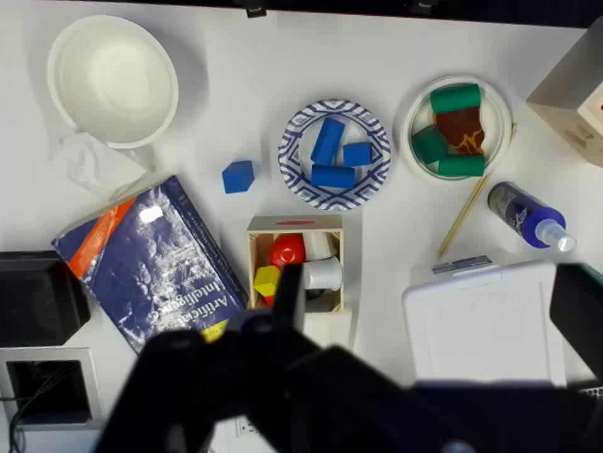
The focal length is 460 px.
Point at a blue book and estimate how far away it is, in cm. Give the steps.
Location: (140, 252)
Endpoints: (102, 307), (213, 239)
Span in the image = sqrt((213 - 102)^2 + (307 - 239)^2) = 130 px
Physical span: about 18.9 cm
Distance = focal length * physical span / span in the image = 460 * 18.9 / 130 = 66.9 cm
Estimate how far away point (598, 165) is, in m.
0.648
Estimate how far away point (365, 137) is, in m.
0.647
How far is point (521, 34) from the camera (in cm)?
61.4
